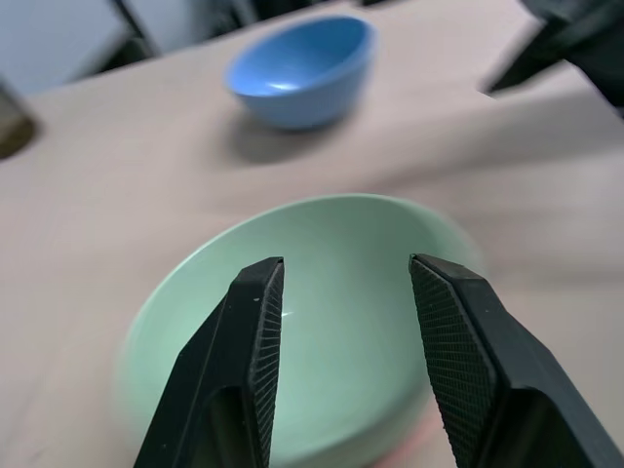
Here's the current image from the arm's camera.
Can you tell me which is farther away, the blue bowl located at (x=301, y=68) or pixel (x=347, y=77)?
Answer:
The blue bowl located at (x=301, y=68)
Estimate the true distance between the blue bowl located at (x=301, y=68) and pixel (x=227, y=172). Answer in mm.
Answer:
135 millimetres
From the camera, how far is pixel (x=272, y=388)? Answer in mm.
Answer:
74 millimetres
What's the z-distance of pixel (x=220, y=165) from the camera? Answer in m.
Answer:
0.360 metres
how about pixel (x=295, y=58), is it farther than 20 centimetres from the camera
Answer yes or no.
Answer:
Yes
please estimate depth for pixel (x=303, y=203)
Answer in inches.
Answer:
8.0 inches
